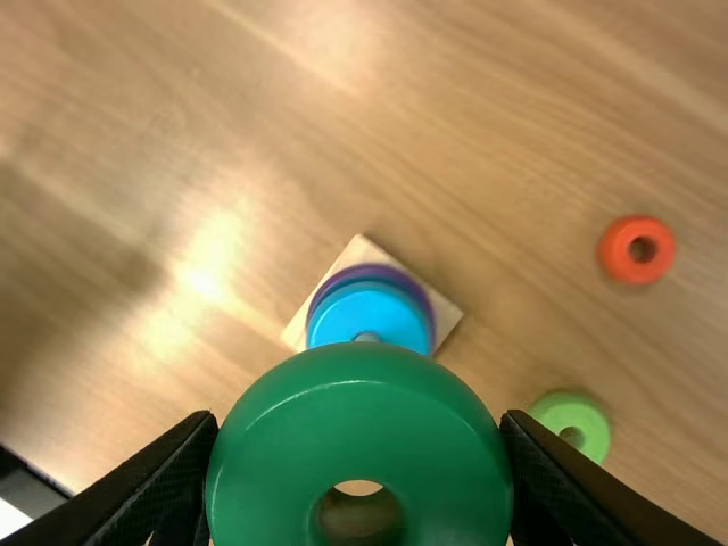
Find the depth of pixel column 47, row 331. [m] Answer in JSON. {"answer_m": 0.308}
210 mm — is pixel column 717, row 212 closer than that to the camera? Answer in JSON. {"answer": false}
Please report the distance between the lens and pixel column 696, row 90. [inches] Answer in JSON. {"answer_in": 11.0}
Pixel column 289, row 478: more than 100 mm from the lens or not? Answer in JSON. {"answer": false}
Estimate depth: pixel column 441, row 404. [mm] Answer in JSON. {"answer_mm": 73}
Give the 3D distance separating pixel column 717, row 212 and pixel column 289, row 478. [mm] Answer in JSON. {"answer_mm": 329}
